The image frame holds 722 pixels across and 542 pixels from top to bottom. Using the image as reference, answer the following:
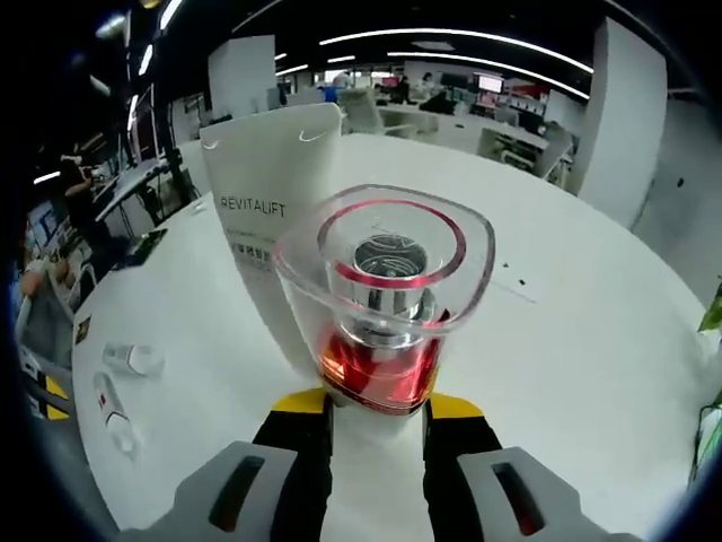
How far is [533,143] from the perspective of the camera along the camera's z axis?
1.428m

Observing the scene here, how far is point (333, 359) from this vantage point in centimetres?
6.9

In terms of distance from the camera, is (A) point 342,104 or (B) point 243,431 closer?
(B) point 243,431

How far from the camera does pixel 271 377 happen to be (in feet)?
0.605

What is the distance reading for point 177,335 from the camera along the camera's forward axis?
0.666 feet

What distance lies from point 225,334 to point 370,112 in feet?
5.539

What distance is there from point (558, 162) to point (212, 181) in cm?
170.2

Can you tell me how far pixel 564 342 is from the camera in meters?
0.203

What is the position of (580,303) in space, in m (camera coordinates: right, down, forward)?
(0.286, 0.028, 0.242)

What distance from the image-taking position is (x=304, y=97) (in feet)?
6.339

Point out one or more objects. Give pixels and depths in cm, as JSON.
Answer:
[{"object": "white tube marked REVITALIFT", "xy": [271, 213], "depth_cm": 6.0}]

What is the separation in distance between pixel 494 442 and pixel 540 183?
2.583 feet

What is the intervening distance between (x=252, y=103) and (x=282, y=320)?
455.9cm

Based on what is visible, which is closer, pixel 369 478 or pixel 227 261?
pixel 369 478

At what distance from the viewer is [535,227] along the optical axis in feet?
1.211

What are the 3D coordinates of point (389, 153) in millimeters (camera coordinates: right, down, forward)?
(42, -380, 626)

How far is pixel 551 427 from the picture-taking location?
0.468 ft

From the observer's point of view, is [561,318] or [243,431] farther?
[561,318]
